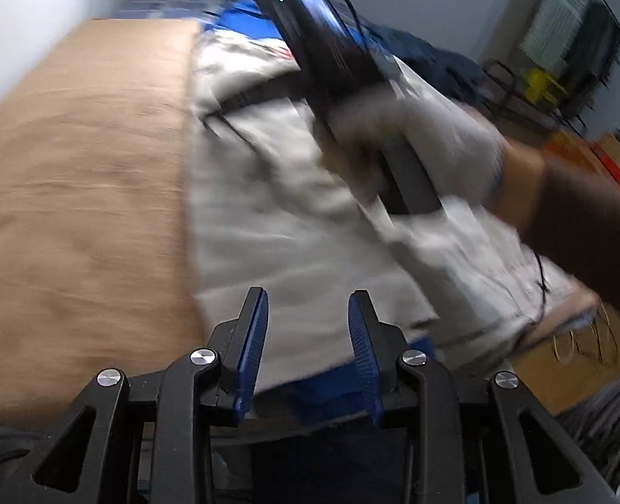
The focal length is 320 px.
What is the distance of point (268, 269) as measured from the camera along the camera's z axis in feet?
0.75

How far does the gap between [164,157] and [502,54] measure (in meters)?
2.94

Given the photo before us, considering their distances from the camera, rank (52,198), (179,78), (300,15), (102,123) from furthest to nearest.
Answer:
(179,78) → (102,123) → (52,198) → (300,15)

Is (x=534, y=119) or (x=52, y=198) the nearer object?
(x=52, y=198)

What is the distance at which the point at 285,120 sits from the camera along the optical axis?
1.099 feet

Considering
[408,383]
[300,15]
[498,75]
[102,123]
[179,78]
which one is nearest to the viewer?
[408,383]

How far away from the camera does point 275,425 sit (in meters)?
0.18

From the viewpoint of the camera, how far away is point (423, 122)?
169 millimetres

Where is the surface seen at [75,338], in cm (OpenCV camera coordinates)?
(-16.0, 6.5, 16.5)

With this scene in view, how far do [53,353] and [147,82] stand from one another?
1.227 ft

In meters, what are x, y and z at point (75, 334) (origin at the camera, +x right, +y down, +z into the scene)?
(-0.161, 0.062, 0.166)

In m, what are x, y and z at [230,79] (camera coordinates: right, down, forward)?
(-0.100, -0.214, 0.339)

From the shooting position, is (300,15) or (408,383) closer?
(408,383)

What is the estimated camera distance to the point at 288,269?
0.23m

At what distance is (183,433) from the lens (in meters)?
0.05

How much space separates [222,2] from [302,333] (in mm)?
1106

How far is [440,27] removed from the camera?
1.73m

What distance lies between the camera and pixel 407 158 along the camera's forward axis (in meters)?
0.19

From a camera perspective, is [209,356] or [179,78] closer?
[209,356]

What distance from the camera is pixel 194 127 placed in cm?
28.9

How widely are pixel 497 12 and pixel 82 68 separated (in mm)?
2761

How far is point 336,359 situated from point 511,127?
8.291 feet

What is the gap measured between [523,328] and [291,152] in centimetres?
30.5
